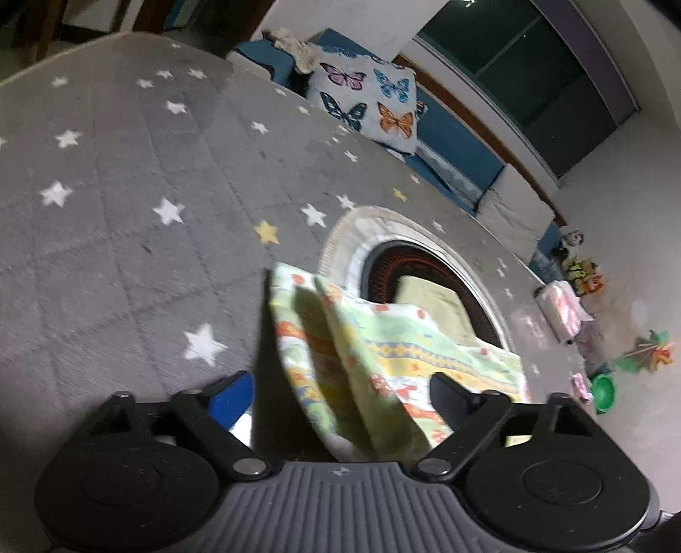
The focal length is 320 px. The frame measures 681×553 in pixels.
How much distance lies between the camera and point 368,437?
163 mm

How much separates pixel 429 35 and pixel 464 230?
2316 mm

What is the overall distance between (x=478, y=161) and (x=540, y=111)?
1.264 metres

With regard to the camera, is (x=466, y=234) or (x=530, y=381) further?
(x=466, y=234)

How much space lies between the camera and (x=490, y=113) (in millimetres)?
2008

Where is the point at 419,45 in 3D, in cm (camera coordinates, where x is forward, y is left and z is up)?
(166.4, -54.5, 181.1)

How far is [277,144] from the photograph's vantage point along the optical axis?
0.313 meters

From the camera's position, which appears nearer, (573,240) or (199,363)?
(199,363)

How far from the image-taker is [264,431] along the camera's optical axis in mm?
155

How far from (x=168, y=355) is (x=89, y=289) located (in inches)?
2.39

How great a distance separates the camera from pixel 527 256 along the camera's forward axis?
1994 millimetres

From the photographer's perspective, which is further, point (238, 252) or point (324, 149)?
point (324, 149)

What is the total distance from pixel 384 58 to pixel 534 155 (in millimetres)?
1697

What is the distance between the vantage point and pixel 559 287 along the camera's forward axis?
571mm

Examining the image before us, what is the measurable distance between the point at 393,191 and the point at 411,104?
4.213ft

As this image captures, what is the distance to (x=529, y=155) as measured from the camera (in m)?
2.252

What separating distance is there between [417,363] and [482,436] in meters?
0.155

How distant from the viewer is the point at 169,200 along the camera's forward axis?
7.63 inches

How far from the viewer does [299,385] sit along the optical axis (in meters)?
0.166

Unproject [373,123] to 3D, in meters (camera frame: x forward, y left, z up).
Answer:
(1.290, -0.144, 0.812)

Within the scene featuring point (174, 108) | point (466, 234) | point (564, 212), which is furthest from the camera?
point (564, 212)

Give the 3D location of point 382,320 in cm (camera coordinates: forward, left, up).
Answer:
(23.0, -2.9, -1.5)

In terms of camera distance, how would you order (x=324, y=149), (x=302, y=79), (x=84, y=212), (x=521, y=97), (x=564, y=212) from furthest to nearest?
(x=564, y=212)
(x=521, y=97)
(x=302, y=79)
(x=324, y=149)
(x=84, y=212)
